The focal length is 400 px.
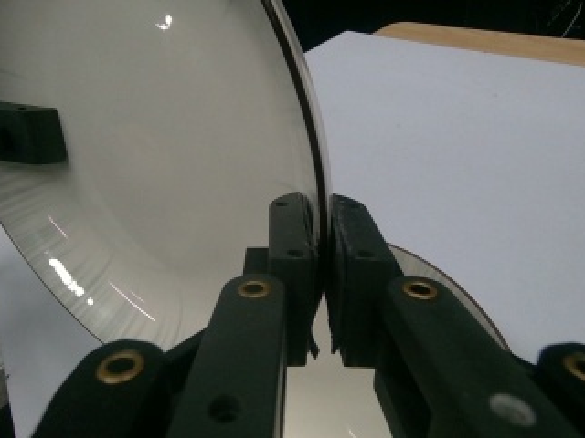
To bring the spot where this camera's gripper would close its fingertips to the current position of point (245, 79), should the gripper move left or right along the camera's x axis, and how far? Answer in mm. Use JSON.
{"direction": "left", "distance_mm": 19}

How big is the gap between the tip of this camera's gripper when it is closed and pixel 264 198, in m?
0.021

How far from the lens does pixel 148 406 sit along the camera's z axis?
1.98 inches

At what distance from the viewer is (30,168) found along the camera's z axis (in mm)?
174

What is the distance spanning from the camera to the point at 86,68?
5.72 inches

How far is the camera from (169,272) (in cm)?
16.5

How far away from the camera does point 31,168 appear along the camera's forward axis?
0.570 ft

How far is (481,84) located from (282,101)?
1.096 ft

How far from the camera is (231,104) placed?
0.375ft

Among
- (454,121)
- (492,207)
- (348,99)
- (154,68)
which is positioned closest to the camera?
(154,68)

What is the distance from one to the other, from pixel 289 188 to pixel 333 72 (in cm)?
38.1

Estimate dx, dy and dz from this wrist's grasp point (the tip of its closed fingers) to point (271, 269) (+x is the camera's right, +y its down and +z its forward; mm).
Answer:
(-10, 3, -36)

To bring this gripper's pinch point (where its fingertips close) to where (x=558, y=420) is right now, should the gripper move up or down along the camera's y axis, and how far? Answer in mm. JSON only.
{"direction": "down", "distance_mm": 17}

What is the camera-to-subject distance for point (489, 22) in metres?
1.390

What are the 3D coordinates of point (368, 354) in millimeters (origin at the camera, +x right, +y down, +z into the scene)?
(15, 27, 79)

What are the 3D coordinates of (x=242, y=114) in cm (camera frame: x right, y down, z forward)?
(-1.4, -3.0, 11.3)

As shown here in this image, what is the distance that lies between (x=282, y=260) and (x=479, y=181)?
0.783 ft

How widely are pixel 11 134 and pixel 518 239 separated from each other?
0.258 meters

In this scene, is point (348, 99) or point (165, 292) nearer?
point (165, 292)

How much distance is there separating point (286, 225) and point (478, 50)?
0.446 meters

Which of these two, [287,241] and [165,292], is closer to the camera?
[287,241]

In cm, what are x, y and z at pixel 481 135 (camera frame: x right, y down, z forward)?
(14.7, -6.5, 31.1)

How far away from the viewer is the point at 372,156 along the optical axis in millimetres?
322

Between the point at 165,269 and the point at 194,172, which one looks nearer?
the point at 194,172

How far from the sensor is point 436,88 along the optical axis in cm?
38.1

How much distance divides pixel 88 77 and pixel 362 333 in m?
0.137

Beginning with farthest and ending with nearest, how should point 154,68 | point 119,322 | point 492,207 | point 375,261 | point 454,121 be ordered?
point 454,121, point 492,207, point 119,322, point 154,68, point 375,261
